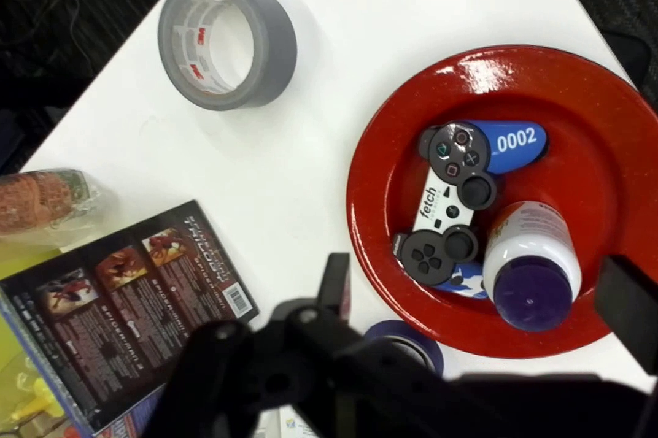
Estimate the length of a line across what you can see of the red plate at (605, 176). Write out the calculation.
Real size ~ 26.3 cm
Opposite edges: (398, 313), (630, 86)
Size in the image = sqrt((630 - 398)**2 + (313 - 86)**2) = 325 px
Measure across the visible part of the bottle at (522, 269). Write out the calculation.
Real size ~ 6.2 cm
Opposite edges: (484, 281), (574, 253)
Size in the image = sqrt((574 - 484)**2 + (281 - 253)**2) = 94 px
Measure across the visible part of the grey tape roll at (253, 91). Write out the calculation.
Real size ~ 11.0 cm
Opposite edges: (161, 55), (296, 55)
Size in the image = 296 - 161 = 135 px
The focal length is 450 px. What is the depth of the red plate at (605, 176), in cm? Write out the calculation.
Distance from the camera = focal length * real size / size in the image = 450 * 26.3 / 325 = 36.4 cm
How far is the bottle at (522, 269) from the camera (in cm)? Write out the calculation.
Distance from the camera = focal length * real size / size in the image = 450 * 6.2 / 94 = 29.7 cm
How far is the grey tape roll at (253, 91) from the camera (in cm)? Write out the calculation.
Distance from the camera = focal length * real size / size in the image = 450 * 11.0 / 135 = 36.7 cm
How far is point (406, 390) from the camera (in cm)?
8.2
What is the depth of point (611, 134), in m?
0.34
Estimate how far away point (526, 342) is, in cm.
40.5
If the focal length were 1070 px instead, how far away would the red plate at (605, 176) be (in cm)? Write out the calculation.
Distance from the camera = focal length * real size / size in the image = 1070 * 26.3 / 325 = 86.6 cm
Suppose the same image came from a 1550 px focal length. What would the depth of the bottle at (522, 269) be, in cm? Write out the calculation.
Distance from the camera = focal length * real size / size in the image = 1550 * 6.2 / 94 = 102.2 cm
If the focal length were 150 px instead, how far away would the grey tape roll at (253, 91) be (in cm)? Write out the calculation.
Distance from the camera = focal length * real size / size in the image = 150 * 11.0 / 135 = 12.2 cm
